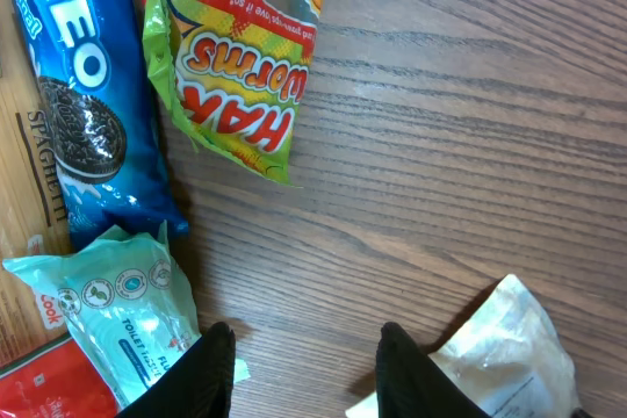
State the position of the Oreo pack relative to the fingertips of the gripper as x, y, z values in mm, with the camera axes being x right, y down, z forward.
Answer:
(-88, -105, 56)
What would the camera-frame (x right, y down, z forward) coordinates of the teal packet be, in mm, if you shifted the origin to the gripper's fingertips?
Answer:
(-83, 2, 79)
